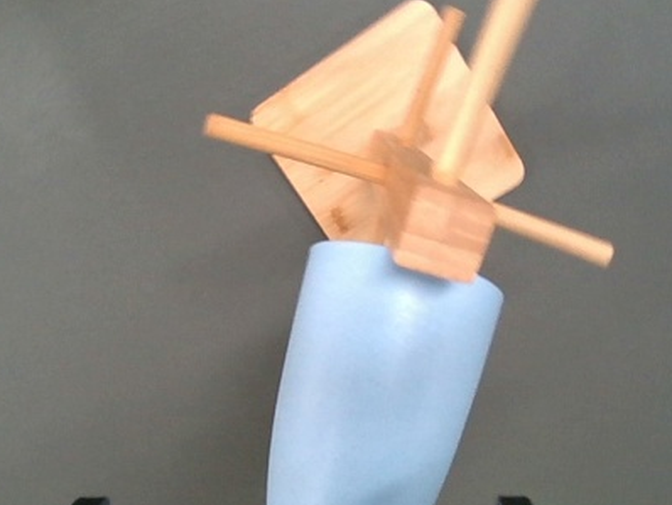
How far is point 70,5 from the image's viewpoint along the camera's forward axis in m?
0.507

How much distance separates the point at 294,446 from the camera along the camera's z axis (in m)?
0.225

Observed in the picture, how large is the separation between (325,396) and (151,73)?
380mm

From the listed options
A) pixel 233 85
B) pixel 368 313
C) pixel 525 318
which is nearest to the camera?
pixel 368 313

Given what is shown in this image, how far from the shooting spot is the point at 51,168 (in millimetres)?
533

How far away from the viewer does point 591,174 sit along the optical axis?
531 millimetres

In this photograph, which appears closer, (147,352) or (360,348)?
(360,348)

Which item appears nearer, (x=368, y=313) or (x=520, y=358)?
(x=368, y=313)

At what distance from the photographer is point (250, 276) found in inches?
21.71

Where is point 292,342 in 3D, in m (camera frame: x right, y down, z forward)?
(-0.016, 0.033, 0.240)

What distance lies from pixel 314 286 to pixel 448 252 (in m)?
0.058

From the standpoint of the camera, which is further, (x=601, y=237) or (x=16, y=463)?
(x=16, y=463)

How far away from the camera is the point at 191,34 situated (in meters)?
0.511

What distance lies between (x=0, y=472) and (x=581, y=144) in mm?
590

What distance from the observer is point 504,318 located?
55.7cm

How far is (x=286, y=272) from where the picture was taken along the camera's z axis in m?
0.550

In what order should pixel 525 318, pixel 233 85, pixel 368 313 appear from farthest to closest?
1. pixel 525 318
2. pixel 233 85
3. pixel 368 313

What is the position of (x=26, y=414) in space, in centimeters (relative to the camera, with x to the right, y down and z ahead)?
(-28.1, 14.7, 58.1)

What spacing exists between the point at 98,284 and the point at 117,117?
0.141 metres

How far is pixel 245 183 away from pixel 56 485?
33.8cm

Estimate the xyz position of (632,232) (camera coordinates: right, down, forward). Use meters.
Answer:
(0.245, -0.016, 0.540)

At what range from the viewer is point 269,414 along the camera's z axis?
578mm

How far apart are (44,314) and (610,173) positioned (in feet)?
1.603
